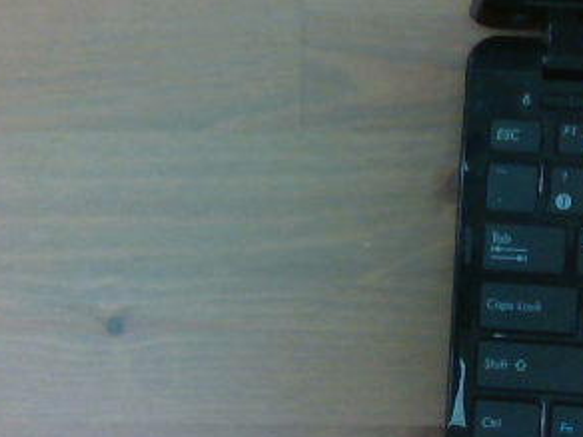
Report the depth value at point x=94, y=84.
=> 36.9 cm.
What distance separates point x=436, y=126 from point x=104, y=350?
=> 12.2 cm.
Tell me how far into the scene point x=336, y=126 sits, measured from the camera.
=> 36.7 cm.
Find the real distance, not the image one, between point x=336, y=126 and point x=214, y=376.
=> 8.4 cm.
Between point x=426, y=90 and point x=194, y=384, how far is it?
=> 11.3 cm.
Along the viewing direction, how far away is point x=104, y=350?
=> 36.9 cm.
